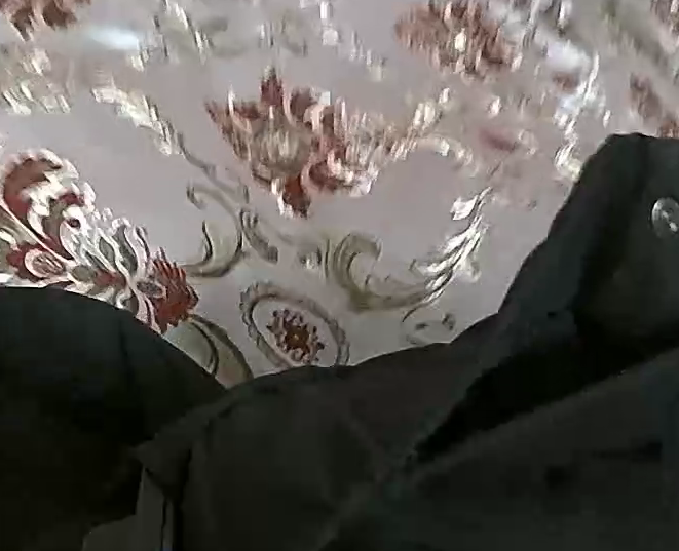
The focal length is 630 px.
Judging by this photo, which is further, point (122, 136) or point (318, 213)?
point (318, 213)

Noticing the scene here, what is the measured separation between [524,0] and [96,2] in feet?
2.181

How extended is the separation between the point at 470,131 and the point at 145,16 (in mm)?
326

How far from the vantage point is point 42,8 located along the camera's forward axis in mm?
514

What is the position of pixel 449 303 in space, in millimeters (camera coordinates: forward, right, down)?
(429, 76, 18)

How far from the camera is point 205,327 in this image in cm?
34.9

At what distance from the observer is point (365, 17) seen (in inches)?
27.06

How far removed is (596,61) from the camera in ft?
3.000

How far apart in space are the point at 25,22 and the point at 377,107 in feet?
1.132

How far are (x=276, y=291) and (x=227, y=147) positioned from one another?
0.136 metres

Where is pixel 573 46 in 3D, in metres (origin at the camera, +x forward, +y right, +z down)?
(0.889, 0.376, -0.348)

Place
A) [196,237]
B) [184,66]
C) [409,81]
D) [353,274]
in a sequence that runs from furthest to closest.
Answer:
[409,81]
[184,66]
[353,274]
[196,237]

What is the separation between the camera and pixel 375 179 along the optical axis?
0.504 metres

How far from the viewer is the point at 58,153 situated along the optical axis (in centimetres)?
35.3

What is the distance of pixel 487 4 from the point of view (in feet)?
2.694

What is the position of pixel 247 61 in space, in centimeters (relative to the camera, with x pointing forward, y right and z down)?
(57.7, -8.2, -20.6)

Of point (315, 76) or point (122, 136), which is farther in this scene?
point (315, 76)

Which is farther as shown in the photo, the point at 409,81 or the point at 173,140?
the point at 409,81

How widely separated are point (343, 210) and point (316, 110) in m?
0.139

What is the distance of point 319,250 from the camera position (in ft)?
1.494

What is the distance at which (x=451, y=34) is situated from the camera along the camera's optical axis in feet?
2.417

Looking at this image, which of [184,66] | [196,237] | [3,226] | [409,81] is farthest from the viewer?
[409,81]

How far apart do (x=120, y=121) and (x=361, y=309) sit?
209mm
